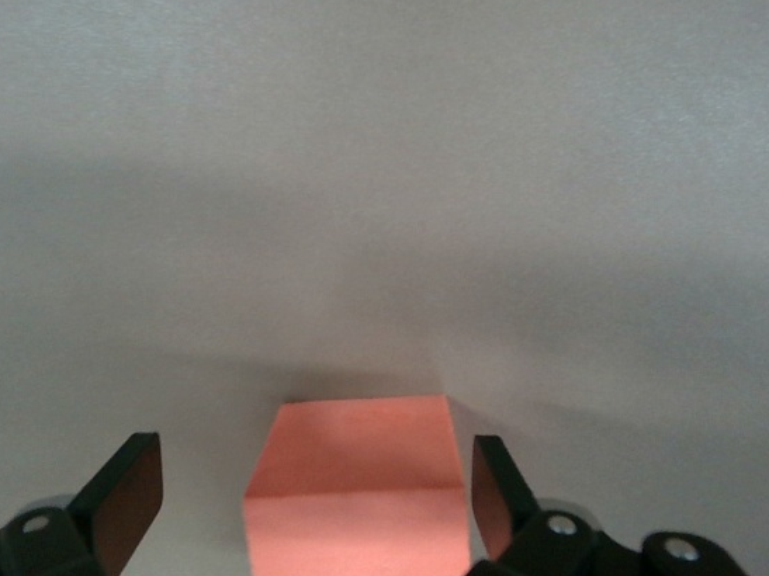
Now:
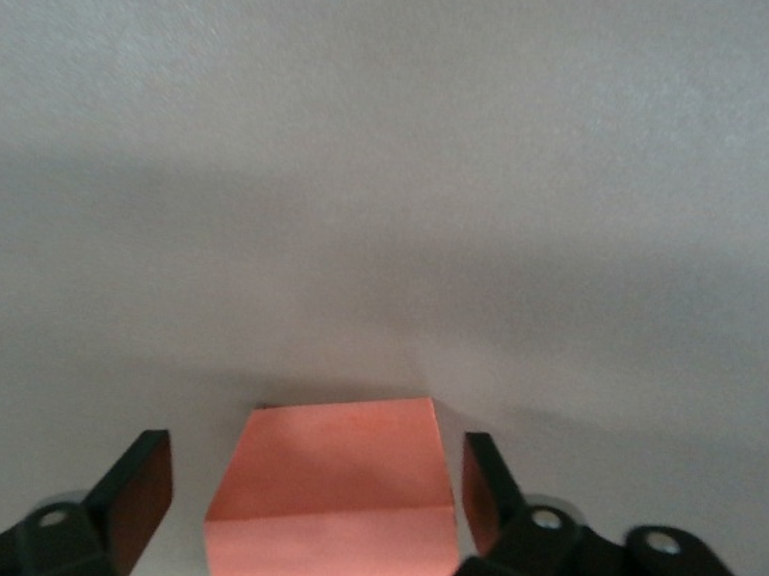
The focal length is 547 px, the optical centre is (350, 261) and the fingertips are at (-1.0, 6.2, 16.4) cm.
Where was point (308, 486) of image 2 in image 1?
[334, 469]
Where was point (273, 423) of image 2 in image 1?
[301, 416]
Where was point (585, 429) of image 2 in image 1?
[588, 426]
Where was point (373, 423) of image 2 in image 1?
[392, 416]
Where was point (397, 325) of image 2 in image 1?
[414, 327]
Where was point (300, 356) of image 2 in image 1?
[324, 354]
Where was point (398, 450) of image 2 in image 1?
[415, 440]
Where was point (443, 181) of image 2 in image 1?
[457, 198]
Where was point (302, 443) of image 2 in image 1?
[328, 433]
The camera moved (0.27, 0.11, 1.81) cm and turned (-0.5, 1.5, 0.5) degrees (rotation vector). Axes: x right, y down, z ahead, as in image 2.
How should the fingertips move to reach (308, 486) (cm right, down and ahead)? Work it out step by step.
In image 1: (334, 469)
Lens distortion: small
With the camera's turn undone = (334, 469) rotated by (0.5, -1.5, -0.5) degrees = (322, 464)
Parallax in y = 464 - 486 = -22 px
Pixels from centre = 464 - 261 = 203 px
Depth = (focal length × move down - pixels from centre × move ahead) / parallax = (547 × 0.11 - 203 × 1.81) / (-22) = (60.17 - 367.43) / (-22) = -307.26 / (-22) = 14.0 cm
Right of the camera = (x - centre x) × depth / focal length = (308 - 350) × 14.0 / 547 = -1.1 cm
Down from the camera = (y - centre y) × depth / focal length = (486 - 261) × 14.0 / 547 = 5.8 cm
From the fingertips = (right, down, depth) - fingertips = (-1.1, 5.8, 14.0) - (-1.0, 6.2, 16.4) = (-0.1, -0.4, -2.4) cm
Would closing now pinch that exact spot? yes
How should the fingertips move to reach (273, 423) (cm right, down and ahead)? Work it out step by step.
In image 1: (301, 416)
Lens distortion: small
With the camera's turn undone = (301, 416) rotated by (0.5, -1.5, -0.5) degrees = (288, 412)
Parallax in x = 288 - 273 = 15 px
Pixels from centre = 288 - 350 = -62 px
Depth = (focal length × move right - pixels from centre × move ahead) / parallax = (547 × 0.27 - (-62) × 1.81) / 15 = (147.69 - (-112.22)) / 15 = 259.91 / 15 = 17.3 cm
Right of the camera = (x - centre x) × depth / focal length = (273 - 350) × 17.3 / 547 = -2.4 cm
Down from the camera = (y - centre y) × depth / focal length = (423 - 261) × 17.3 / 547 = 5.1 cm
From the fingertips = (right, down, depth) - fingertips = (-2.4, 5.1, 17.3) - (-1.0, 6.2, 16.4) = (-1.4, -1.1, 0.9) cm
Would closing now pinch that exact spot? maybe
